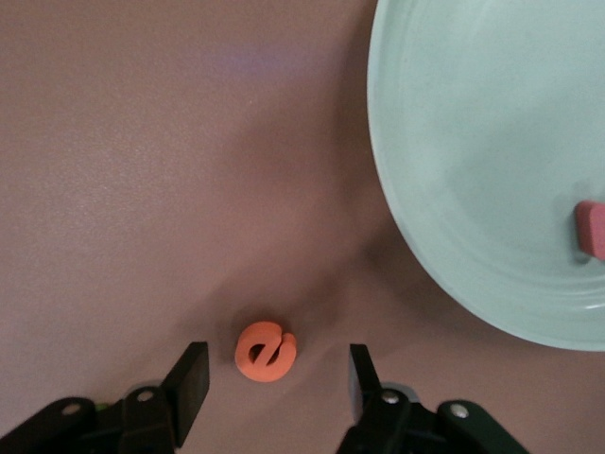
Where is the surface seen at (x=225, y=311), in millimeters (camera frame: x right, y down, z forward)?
(-35, 37, 163)

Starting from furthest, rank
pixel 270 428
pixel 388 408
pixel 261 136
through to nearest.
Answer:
1. pixel 270 428
2. pixel 261 136
3. pixel 388 408

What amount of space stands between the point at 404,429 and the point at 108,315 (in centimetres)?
13.1

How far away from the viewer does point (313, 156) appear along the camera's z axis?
0.486ft

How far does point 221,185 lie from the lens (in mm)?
150

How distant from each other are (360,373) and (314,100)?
10.3 cm

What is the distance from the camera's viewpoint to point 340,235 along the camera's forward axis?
0.156 meters

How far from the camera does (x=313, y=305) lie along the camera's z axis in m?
0.164

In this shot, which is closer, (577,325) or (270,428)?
(577,325)

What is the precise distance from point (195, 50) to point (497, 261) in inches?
5.83

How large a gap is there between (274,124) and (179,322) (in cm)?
9.6

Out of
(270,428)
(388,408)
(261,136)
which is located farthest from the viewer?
(270,428)

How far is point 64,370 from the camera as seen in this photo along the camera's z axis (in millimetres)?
166

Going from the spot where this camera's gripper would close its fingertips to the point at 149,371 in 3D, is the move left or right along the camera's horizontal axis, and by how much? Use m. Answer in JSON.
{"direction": "left", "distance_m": 0.061}

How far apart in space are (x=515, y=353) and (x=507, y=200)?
0.076m

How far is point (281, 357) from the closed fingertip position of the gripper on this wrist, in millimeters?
3

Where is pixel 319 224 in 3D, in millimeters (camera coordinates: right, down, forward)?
(6, -2, 155)

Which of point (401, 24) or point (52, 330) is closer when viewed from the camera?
point (401, 24)

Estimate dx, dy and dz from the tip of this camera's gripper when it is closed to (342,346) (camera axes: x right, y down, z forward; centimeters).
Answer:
(2.8, -0.5, 0.5)

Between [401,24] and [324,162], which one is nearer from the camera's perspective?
[401,24]

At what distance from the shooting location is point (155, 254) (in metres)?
0.155

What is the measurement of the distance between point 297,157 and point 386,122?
38mm

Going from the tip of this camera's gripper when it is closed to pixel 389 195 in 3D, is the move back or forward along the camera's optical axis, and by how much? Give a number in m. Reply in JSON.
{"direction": "back", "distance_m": 0.038}

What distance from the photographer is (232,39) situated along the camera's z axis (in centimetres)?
13.7

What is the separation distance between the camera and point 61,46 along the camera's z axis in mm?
135

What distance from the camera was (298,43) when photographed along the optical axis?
0.453ft

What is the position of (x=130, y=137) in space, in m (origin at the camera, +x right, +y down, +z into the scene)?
(-0.069, -0.036, 0.144)
